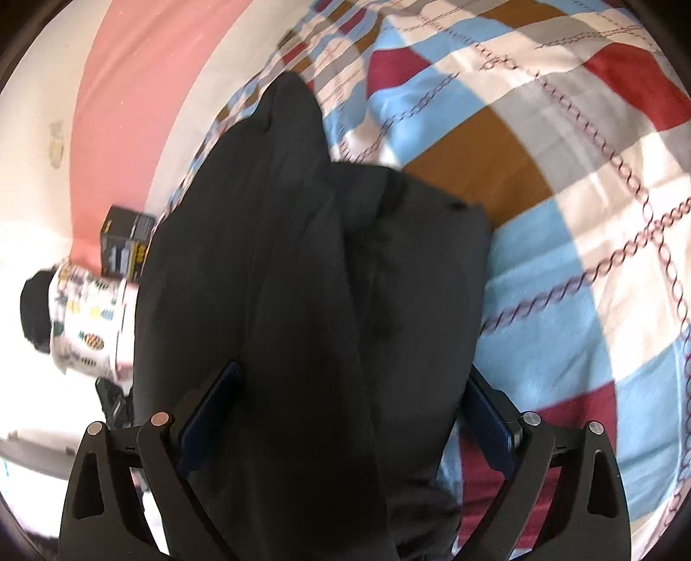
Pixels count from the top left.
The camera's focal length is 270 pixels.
| the spot at pixel (300,449) z distance from camera (centimeters) | 9.5 |
| lens-to-spot at pixel (458,98) distance (centimeters) | 12.5 |
| depth reading for the spot at pixel (400,191) (centimeters) | 12.9 |
| the spot at pixel (123,371) distance to camera (centimeters) | 83.0 |
